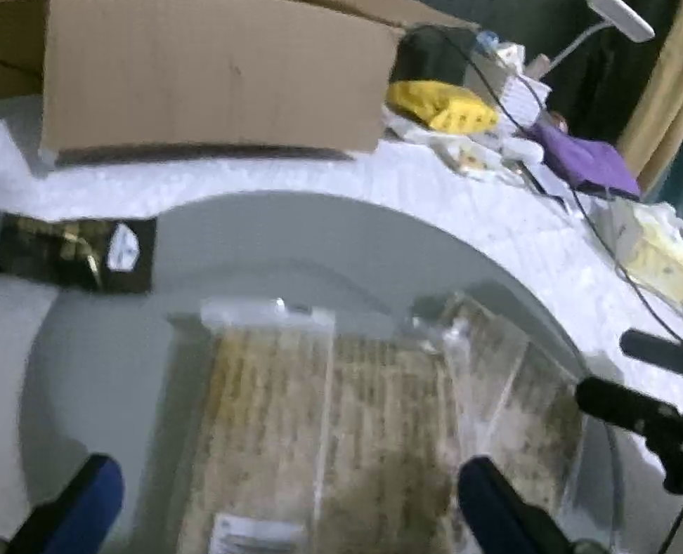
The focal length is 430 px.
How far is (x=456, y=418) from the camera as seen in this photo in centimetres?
14.2

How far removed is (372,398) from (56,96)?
246 millimetres

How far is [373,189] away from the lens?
0.345 metres

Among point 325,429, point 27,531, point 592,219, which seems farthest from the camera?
point 592,219

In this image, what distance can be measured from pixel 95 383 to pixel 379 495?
11.4 cm

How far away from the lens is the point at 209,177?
28.7 centimetres

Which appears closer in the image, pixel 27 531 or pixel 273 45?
pixel 27 531

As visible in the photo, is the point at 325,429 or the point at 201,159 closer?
the point at 325,429

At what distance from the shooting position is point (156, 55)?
229 mm

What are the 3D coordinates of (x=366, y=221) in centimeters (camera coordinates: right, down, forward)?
(1.8, -3.9, 29.7)

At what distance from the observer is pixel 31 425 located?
120 mm

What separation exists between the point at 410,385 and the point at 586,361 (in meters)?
0.185

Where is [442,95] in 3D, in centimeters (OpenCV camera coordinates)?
(11.7, -20.8, 45.1)

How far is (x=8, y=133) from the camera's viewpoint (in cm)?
27.1

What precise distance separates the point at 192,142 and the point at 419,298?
182 mm

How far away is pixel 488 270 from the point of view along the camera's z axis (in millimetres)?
299

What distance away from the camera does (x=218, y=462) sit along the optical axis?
0.373 ft

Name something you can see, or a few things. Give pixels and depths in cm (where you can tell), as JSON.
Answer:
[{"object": "round grey mat", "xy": [93, 424], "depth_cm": 13.1}, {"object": "clear snack packet", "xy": [318, 487]}, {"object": "dark snack sachet", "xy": [23, 241], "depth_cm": 15.3}, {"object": "cardboard box", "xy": [213, 79], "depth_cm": 25.9}]
